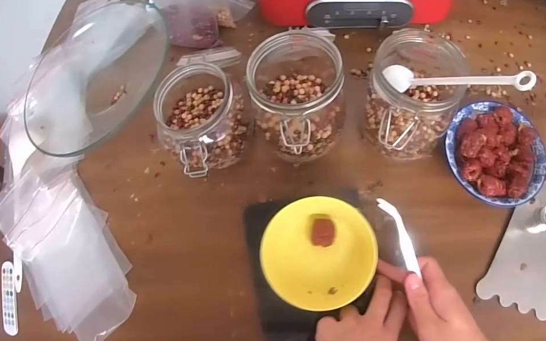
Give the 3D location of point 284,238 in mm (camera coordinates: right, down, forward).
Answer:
(12, 76, 395)

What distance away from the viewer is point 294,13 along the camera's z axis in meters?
0.47

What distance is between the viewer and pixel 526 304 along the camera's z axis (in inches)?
13.42

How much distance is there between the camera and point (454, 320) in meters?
0.28

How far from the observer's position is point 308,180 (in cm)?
44.9

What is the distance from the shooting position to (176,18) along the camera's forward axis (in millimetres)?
514

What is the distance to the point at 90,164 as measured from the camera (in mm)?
516

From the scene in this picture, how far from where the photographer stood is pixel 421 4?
1.438 ft

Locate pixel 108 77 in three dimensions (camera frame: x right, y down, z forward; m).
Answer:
(-0.297, -0.164, 0.560)

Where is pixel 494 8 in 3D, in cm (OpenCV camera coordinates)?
(38.1, -31.1, 50.3)

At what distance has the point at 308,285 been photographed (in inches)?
15.07

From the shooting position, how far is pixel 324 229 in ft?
1.28
